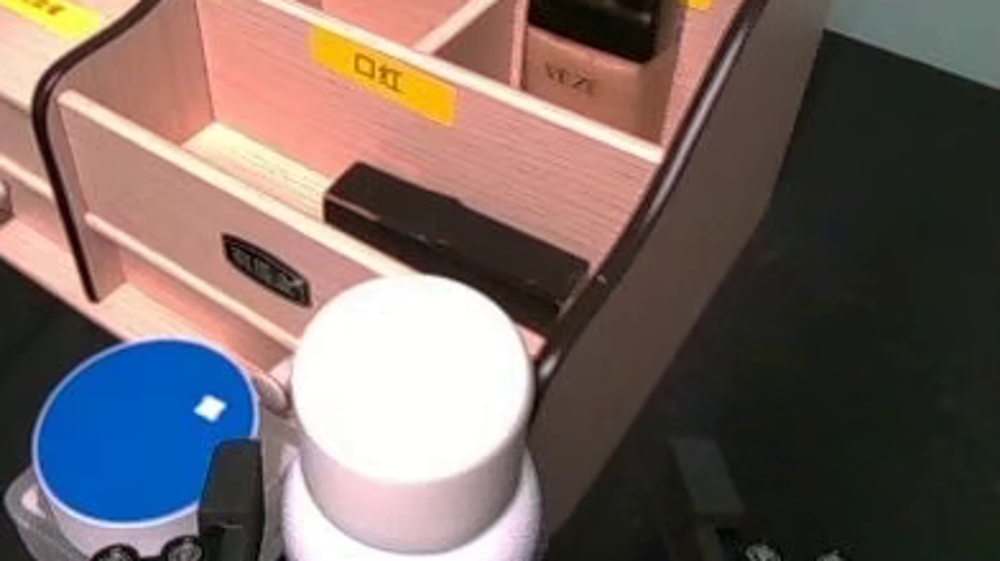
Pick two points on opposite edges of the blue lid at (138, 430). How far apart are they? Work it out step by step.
Real span ~ 5.1 cm
Edges: (69, 512), (209, 347)
Span in pixels = sqrt((209 - 69)**2 + (512 - 347)**2) = 216 px
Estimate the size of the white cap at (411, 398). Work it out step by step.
Real span ~ 4.0 cm
Edges: (411, 276), (411, 552)
Span in pixels = 552 - 276 = 276 px
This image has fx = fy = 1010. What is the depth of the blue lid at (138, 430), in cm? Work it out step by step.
Distance from the camera = focal length * real span / span in pixels = 1010 * 5.1 / 216 = 23.8 cm
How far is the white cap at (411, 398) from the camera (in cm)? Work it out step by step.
Distance from the camera = focal length * real span / span in pixels = 1010 * 4.0 / 276 = 14.6 cm
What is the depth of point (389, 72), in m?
0.28
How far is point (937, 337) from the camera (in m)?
0.33
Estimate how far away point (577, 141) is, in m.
0.25
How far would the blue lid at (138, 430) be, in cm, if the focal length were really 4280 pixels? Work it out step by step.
Distance from the camera = focal length * real span / span in pixels = 4280 * 5.1 / 216 = 101.1 cm
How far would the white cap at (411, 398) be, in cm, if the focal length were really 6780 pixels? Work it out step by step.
Distance from the camera = focal length * real span / span in pixels = 6780 * 4.0 / 276 = 98.3 cm
